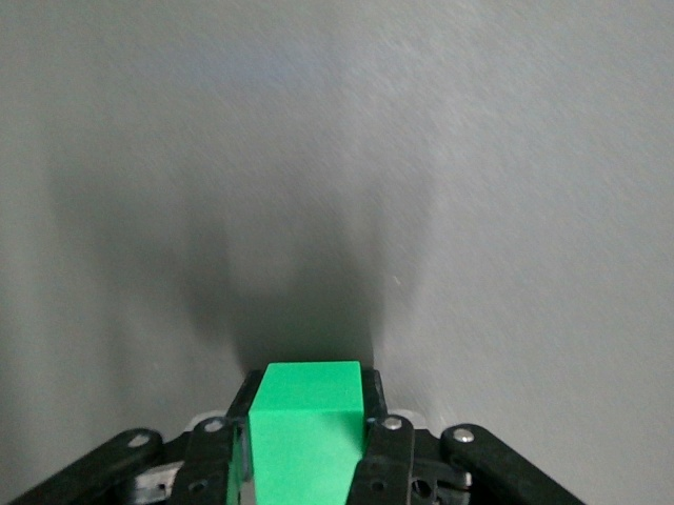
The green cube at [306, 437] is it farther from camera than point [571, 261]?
Nope
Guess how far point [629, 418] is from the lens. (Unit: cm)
~16 cm
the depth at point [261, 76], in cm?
~14 cm
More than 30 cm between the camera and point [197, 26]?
Nope
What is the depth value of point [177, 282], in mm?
~151 mm
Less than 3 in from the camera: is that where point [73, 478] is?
Nope
